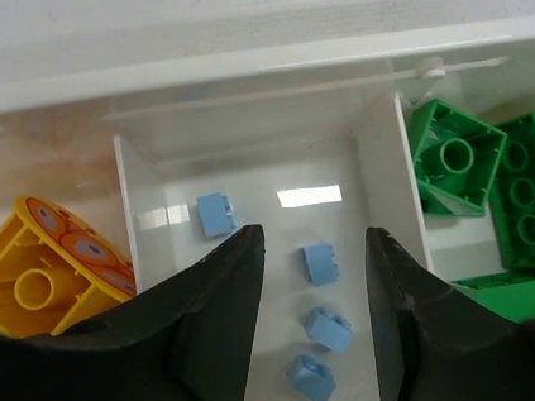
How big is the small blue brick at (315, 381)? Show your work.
Real size ≈ 1.9 cm
Edge pixels: (291, 366), (332, 391)
Size in the image = √((332 - 291)² + (391 - 366)²) = 48 px
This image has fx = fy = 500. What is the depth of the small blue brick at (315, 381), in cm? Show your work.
Distance = focal length × real size / size in the image = 500 × 1.9 / 48 = 19.8 cm
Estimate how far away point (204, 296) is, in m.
0.091
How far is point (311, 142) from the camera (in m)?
0.208
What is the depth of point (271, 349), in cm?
20.5
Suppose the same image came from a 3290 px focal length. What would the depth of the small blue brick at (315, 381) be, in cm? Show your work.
Distance = focal length × real size / size in the image = 3290 × 1.9 / 48 = 130.2 cm
